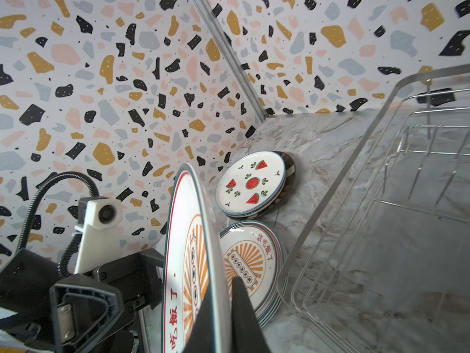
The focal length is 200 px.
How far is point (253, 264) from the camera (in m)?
0.370
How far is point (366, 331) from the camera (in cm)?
24.9
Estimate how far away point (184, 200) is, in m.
0.172
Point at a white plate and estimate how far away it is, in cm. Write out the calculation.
Pixel: (251, 183)
Endpoints: (216, 200), (284, 167)
Apparent size = sqrt((284 - 216)^2 + (200 - 167)^2) = 76 px
Real size ≈ 20.2 cm
Distance = focal length * real size / apparent size = 200 * 20.2 / 76 = 53.2 cm
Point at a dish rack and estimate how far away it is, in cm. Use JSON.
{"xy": [397, 266], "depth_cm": 27.1}
